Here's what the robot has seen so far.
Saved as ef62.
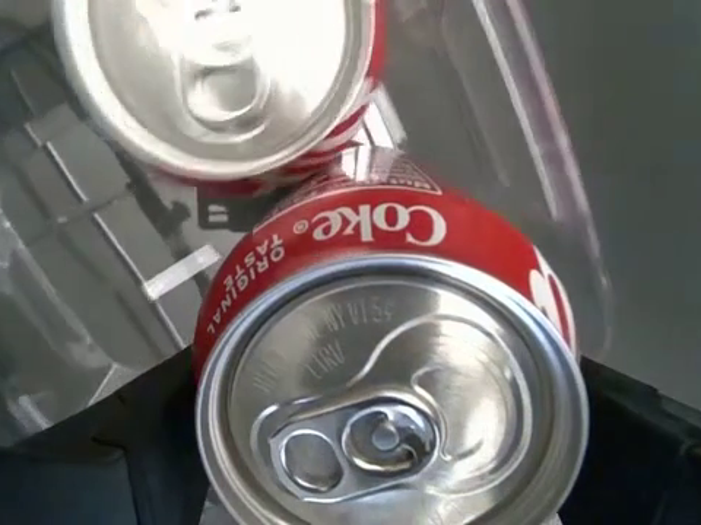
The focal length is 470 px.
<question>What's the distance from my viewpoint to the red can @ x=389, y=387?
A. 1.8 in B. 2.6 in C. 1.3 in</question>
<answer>B</answer>
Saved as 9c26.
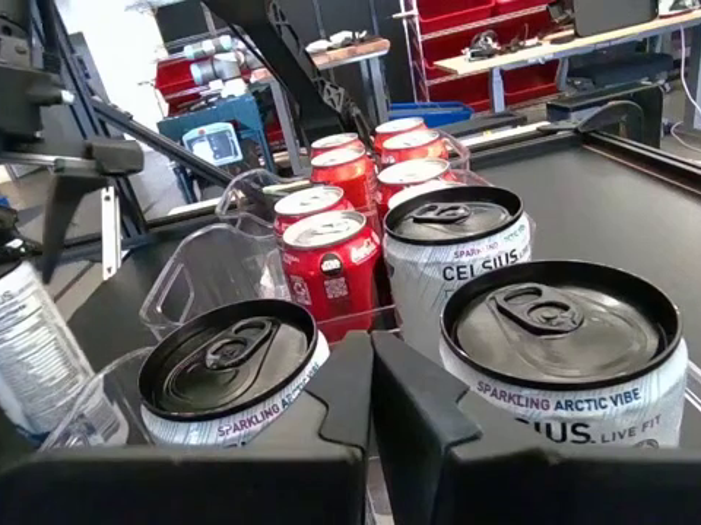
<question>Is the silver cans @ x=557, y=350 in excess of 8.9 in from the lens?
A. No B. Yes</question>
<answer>A</answer>
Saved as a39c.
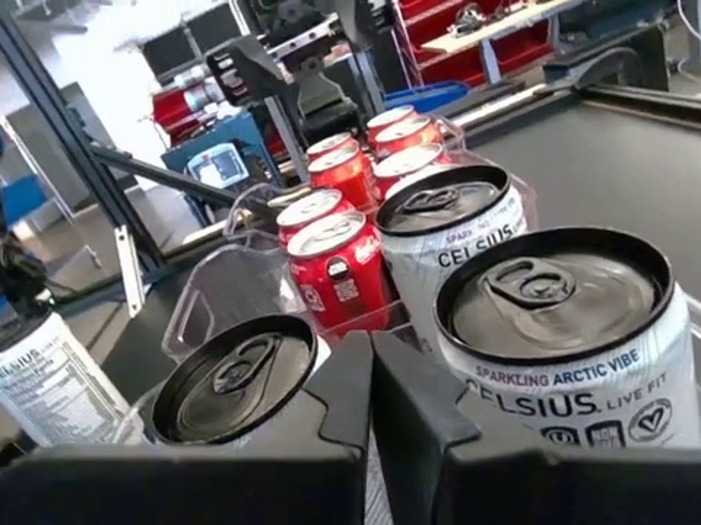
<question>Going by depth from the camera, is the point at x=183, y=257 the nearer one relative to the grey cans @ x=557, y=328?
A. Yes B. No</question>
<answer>B</answer>
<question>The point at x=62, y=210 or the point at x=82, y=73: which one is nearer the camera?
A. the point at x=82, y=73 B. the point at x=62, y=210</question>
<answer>A</answer>
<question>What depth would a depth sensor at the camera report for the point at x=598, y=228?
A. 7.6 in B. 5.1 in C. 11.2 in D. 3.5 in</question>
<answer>B</answer>
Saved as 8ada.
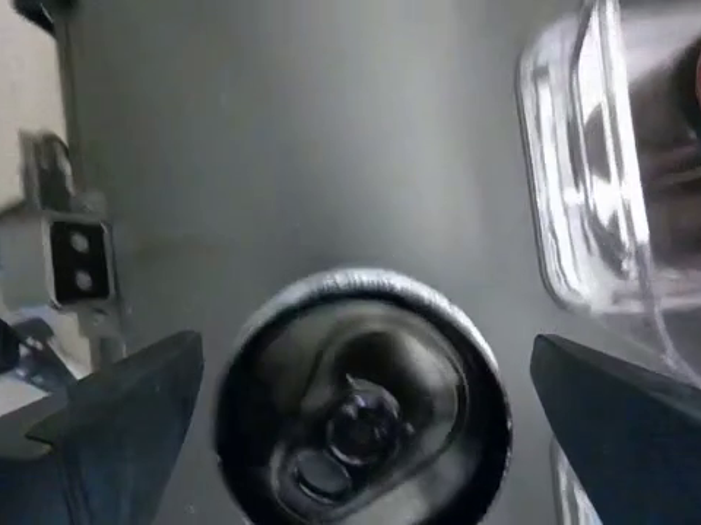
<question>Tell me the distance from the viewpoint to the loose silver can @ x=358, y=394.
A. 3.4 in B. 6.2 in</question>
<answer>A</answer>
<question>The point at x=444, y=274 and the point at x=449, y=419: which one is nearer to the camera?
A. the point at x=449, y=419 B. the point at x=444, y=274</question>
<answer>A</answer>
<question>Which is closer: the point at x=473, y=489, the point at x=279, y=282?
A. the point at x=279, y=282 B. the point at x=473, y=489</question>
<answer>B</answer>
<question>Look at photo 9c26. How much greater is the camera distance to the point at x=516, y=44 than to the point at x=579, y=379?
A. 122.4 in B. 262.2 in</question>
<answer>A</answer>
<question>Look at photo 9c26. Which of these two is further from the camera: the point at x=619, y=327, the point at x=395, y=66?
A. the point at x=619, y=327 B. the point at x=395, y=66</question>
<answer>B</answer>
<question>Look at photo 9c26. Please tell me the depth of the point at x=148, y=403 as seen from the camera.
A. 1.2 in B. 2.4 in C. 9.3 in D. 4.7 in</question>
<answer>D</answer>
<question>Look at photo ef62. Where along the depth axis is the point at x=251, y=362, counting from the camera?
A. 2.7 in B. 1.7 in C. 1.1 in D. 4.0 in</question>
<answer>A</answer>
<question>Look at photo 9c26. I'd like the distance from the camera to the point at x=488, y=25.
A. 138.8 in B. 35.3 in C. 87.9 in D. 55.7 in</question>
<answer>A</answer>
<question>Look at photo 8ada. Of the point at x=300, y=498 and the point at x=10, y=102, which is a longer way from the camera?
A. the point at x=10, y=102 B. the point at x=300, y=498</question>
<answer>A</answer>
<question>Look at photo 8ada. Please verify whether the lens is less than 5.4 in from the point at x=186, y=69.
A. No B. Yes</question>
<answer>A</answer>
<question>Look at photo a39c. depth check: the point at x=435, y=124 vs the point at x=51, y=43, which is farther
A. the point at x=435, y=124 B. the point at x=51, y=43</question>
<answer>B</answer>
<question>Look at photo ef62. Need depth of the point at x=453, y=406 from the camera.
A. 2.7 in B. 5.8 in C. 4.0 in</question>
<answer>A</answer>
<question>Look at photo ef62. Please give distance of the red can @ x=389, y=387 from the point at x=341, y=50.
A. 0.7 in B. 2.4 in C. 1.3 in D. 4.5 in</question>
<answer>B</answer>
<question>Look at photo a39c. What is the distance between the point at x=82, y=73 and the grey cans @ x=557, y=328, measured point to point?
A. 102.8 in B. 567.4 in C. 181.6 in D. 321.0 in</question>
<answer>C</answer>
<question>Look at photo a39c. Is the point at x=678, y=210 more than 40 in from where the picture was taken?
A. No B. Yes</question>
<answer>A</answer>
